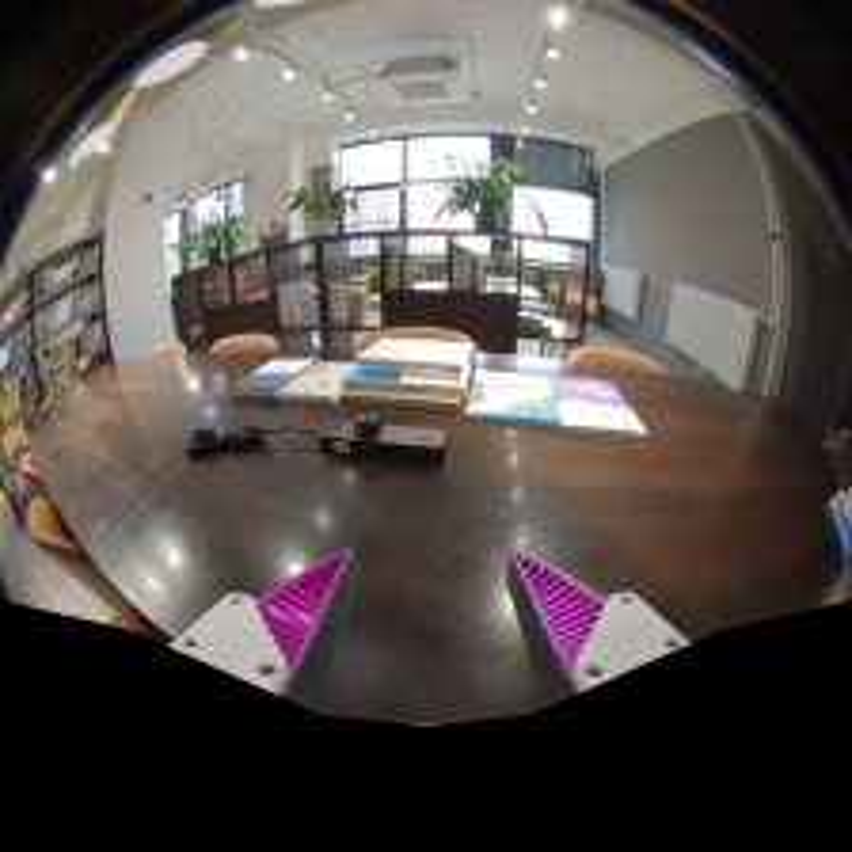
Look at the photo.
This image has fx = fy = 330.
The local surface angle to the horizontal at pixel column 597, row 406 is 0 deg.
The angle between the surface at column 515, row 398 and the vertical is 89 deg.
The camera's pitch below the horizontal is 30 deg.
